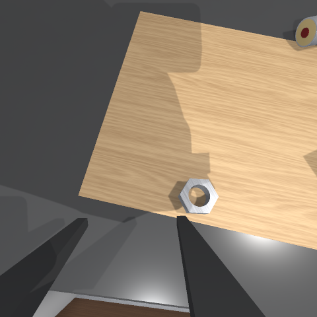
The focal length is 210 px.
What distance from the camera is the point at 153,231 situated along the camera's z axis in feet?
0.658

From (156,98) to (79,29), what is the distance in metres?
0.146

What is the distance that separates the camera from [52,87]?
0.247 meters

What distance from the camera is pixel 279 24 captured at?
11.26 inches

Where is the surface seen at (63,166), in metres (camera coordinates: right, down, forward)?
(-0.100, 0.009, 0.218)

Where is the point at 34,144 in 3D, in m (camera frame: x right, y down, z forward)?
(-0.135, -0.015, 0.224)

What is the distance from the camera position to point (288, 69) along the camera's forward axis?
26.2 centimetres

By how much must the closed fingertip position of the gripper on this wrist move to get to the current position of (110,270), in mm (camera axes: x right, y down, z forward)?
(-26, 59, 45)

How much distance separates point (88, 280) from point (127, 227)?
0.185 feet

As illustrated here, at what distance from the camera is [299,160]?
8.87 inches

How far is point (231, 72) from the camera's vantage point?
0.259 meters

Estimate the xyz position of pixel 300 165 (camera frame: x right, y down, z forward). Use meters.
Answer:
(0.155, 0.008, 0.224)

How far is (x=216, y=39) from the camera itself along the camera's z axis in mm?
274

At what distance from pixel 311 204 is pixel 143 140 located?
188 mm

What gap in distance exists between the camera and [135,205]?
0.679 ft

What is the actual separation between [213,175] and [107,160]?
0.373ft

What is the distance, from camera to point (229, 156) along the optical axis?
0.225m

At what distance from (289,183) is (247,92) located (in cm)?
11.7

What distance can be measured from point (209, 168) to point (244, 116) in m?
0.079
